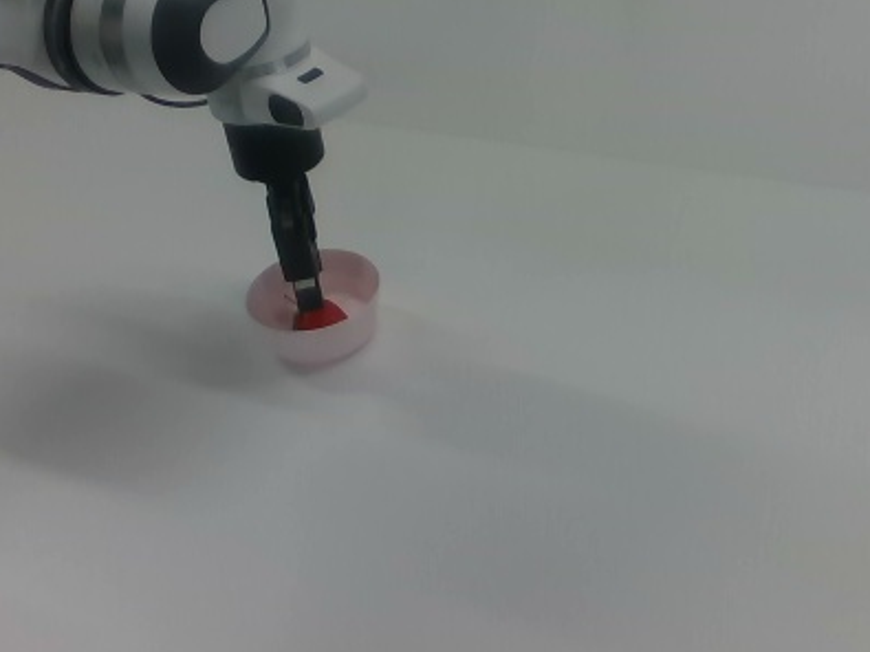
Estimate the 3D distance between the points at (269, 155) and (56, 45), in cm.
18.6
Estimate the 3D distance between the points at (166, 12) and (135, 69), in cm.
4.9
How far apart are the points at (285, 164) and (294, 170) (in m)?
0.009
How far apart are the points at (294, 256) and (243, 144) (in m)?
0.097
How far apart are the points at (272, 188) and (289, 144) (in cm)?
4.0
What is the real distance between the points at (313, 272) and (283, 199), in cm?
6.3
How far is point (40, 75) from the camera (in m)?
0.969
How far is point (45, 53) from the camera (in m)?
0.945
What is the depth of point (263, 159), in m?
1.042
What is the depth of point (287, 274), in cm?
106.3
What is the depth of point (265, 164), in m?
1.044
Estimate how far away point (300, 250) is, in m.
1.050
